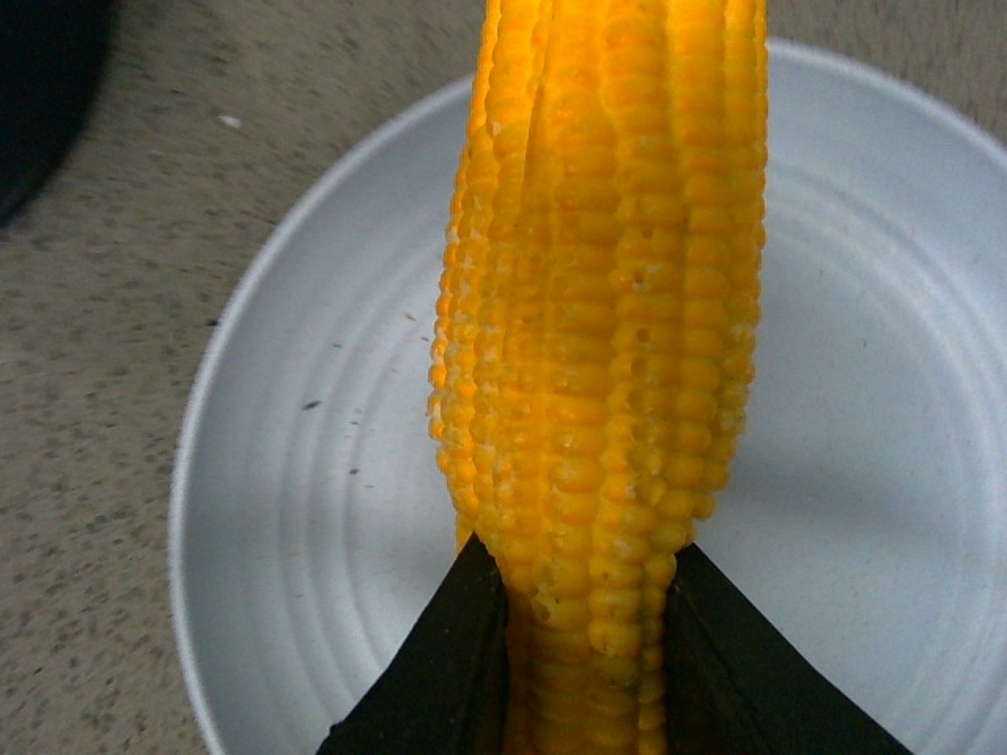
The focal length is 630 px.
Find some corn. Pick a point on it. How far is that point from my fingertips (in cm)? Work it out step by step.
Where the fingertips would meet: pixel (553, 525), depth ≈ 10.0 cm
Corn: pixel (600, 299), depth ≈ 7.8 cm
Ahead = object depth - fingertip depth = 7.8 - 10.0 = -2.2 cm
Right of the fingertips ≈ 0.4 cm
Down from the fingertips ≈ -3.3 cm
Straight-line distance = √(ahead² + right² + down²) = √((-2.2)² + 0.4² + (-3.3)²) = 4.0 cm
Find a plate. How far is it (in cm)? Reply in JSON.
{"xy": [858, 526], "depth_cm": 15.5}
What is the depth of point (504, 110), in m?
0.086
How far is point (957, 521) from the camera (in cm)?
15.5
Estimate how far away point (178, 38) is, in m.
0.166
